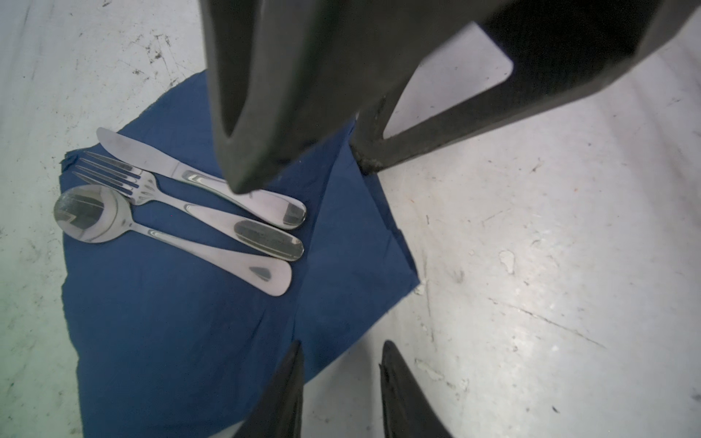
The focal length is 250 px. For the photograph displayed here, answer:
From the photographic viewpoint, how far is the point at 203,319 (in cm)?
13.2

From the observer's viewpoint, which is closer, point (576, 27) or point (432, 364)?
point (576, 27)

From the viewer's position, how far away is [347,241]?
12.7 cm

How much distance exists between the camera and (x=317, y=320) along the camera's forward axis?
120mm

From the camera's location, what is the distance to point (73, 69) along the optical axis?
8.71 inches

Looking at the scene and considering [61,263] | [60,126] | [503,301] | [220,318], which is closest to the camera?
[503,301]

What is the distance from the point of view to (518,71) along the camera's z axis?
68 millimetres

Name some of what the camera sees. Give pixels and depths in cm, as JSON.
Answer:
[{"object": "napkin", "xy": [171, 341], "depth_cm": 13.2}, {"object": "utensils", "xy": [202, 215], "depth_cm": 14.5}]

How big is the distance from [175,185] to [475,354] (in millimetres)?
189

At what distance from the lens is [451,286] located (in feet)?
0.376

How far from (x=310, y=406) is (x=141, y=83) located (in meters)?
0.248

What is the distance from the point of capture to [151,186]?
163 millimetres

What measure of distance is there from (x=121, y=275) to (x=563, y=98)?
221mm

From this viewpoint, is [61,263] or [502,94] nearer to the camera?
[502,94]

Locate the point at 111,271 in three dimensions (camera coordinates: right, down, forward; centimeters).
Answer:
(-14.4, 3.2, 15.2)

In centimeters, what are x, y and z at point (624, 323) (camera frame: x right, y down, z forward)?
(11.2, 4.1, 9.9)

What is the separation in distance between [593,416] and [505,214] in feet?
0.256

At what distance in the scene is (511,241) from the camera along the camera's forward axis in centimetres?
11.4
